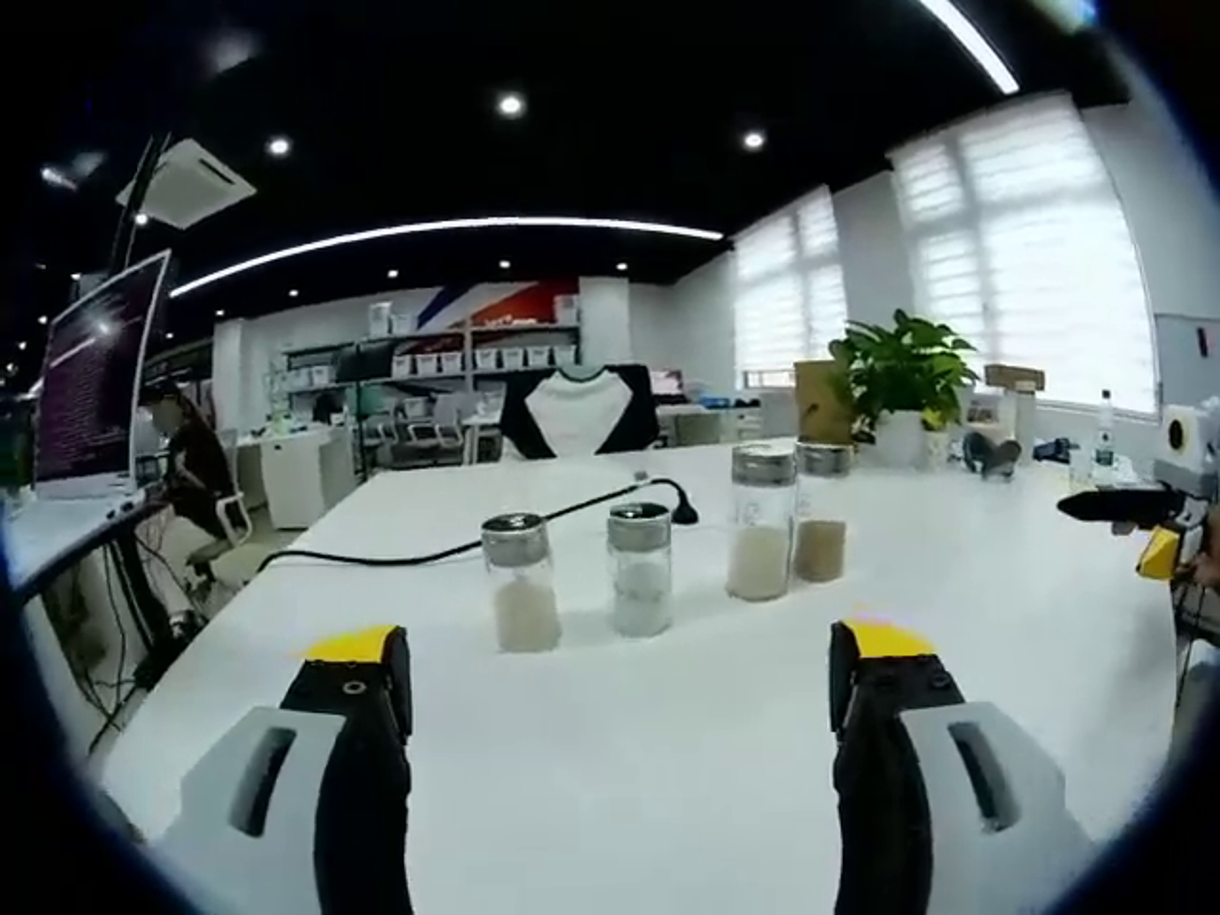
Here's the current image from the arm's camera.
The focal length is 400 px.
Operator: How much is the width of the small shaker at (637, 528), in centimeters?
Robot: Close to 4.0cm.
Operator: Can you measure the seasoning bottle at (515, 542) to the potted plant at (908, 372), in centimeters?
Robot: I'd say 87.1cm.
